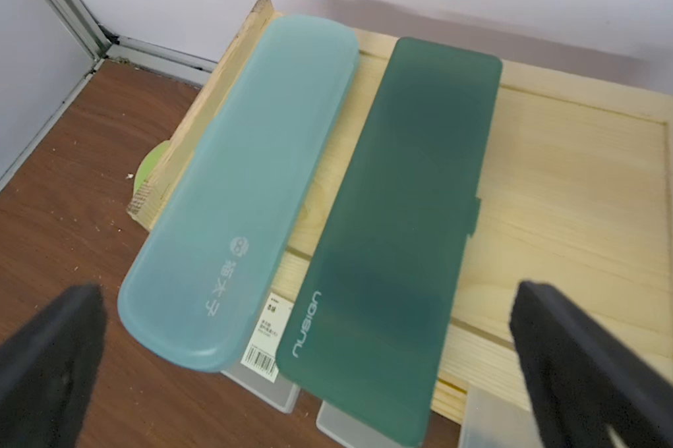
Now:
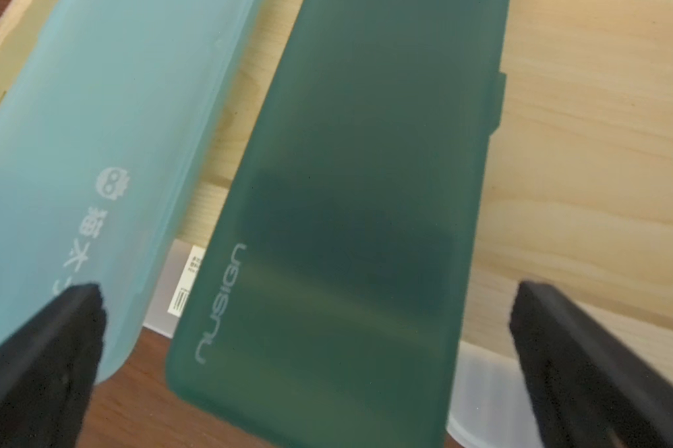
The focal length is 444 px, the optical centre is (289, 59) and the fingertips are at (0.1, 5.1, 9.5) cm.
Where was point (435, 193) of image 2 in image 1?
[430, 273]
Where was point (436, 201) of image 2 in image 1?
[431, 275]
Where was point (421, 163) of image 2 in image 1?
[423, 254]
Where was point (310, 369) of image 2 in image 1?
[356, 368]
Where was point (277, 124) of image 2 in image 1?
[339, 221]
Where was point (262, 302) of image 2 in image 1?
[329, 326]
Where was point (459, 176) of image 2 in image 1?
[446, 261]
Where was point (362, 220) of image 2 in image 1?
[387, 285]
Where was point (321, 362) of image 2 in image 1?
[362, 365]
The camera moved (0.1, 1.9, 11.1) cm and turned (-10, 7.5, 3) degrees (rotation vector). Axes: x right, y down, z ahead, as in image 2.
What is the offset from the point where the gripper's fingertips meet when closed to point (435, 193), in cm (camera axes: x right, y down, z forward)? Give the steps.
Same point in image 1: (430, 273)
Lens distortion: small
Without the rotation = (430, 273) rotated by (10, -7.5, -3) degrees = (369, 174)
Shift in x = 369 - 435 = -66 px
Pixels from centre = 369 - 289 = 80 px
Depth = (focal length * move right - pixels from centre * move ahead) / shift = (444 * 0.1 - 80 * 11.1) / (-66) = (44.4 - 888) / (-66) = -843.6 / (-66) = 12.8 cm
Right of the camera ~ 4.2 cm
Down from the camera ~ 3.6 cm
From the fingertips = (right, down, depth) - fingertips = (4.2, 3.6, 12.8) - (0.1, 5.1, 9.5) = (4.1, -1.5, 3.3) cm
Would the fingertips close on that exact spot? no
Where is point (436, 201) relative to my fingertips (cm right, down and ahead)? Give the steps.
Same point in image 1: (431, 275)
Lens distortion: small
Without the rotation = (431, 275) rotated by (10, -7.5, -3) degrees = (370, 175)
Shift in x = 370 - 436 = -66 px
Pixels from centre = 370 - 289 = 81 px
Depth = (focal length * move right - pixels from centre * move ahead) / shift = (444 * 0.1 - 81 * 11.1) / (-66) = (44.4 - 899.1) / (-66) = -854.7 / (-66) = 13.0 cm
Right of the camera ~ 4.3 cm
Down from the camera ~ 3.9 cm
From the fingertips = (right, down, depth) - fingertips = (4.3, 3.9, 13.0) - (0.1, 5.1, 9.5) = (4.2, -1.2, 3.5) cm
Would the fingertips close on that exact spot? no
